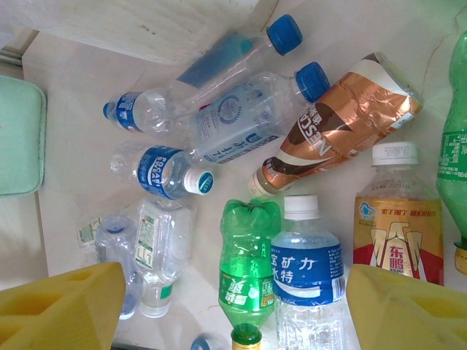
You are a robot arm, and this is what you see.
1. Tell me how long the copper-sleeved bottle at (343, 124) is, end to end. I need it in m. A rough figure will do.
0.15
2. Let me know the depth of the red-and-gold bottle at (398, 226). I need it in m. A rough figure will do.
0.19
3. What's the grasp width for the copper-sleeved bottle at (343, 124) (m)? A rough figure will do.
0.05
